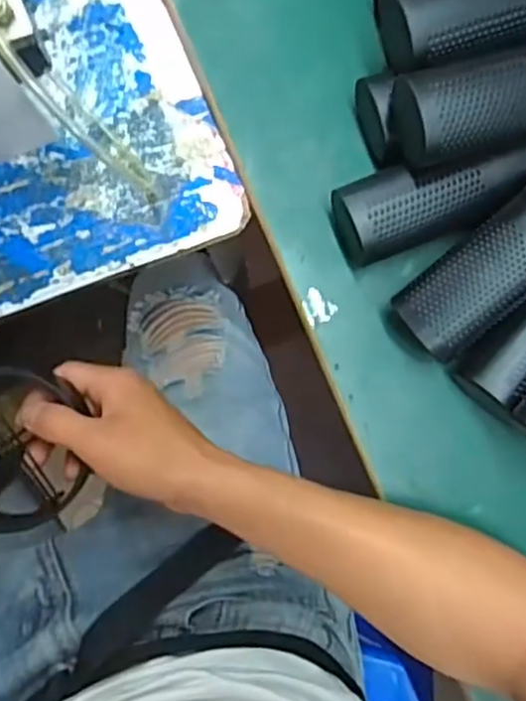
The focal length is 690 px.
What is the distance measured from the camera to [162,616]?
1.722 ft

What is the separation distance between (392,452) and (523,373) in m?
0.103

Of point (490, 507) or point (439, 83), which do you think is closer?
point (439, 83)

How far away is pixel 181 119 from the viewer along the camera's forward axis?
49.1cm

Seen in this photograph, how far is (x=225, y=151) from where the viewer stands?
0.486m

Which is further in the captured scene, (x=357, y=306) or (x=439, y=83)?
(x=357, y=306)

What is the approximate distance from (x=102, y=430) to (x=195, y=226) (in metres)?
0.155

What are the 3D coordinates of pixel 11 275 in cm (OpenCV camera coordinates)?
(-17.1, -5.2, 48.3)

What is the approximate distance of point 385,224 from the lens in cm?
41.9

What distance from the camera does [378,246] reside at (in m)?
0.428

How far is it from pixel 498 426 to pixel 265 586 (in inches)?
8.38

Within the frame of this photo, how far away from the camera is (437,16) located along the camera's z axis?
37.7 cm

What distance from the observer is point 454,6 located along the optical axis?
37.9cm

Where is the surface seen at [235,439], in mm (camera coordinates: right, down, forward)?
(-22, 73, 589)

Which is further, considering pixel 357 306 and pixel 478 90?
pixel 357 306

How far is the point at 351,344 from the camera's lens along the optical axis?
0.466 meters

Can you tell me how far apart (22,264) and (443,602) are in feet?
1.125

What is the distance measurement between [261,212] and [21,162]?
17.3cm

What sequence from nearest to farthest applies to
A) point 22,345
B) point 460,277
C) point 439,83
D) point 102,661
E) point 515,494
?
point 439,83 → point 460,277 → point 515,494 → point 102,661 → point 22,345

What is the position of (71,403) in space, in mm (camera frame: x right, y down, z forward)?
(-116, 32, 439)

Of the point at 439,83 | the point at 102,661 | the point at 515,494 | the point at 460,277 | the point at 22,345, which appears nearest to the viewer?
the point at 439,83

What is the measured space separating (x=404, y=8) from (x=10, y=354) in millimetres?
619

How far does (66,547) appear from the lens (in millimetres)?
556
